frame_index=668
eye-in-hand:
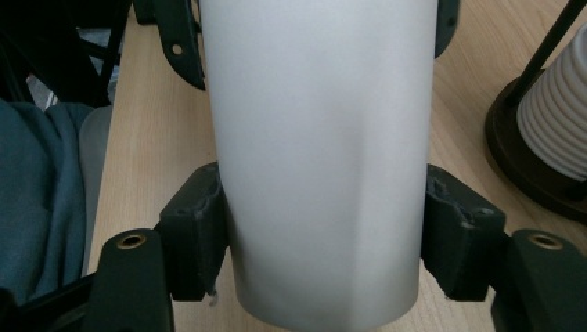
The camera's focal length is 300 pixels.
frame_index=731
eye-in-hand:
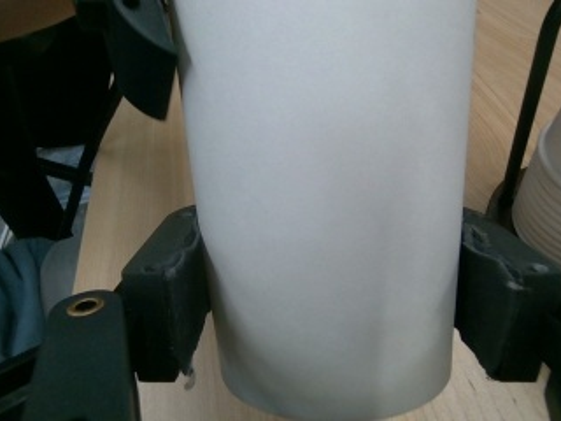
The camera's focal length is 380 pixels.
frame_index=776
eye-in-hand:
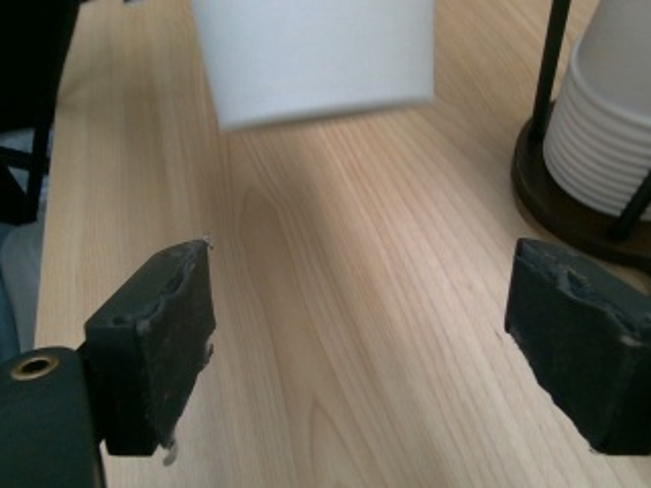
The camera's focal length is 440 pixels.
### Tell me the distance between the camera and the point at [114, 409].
Looks like 6.7 cm.

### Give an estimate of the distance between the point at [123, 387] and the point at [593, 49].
Looks like 18.6 cm.

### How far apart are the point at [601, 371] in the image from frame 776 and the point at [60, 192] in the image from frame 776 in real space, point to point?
About 30.7 cm apart.

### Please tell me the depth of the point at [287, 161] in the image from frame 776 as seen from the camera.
Roughly 26.0 cm from the viewpoint.

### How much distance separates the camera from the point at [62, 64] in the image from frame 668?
The point at [62, 64] in the image from frame 668 sits about 33.8 cm away.

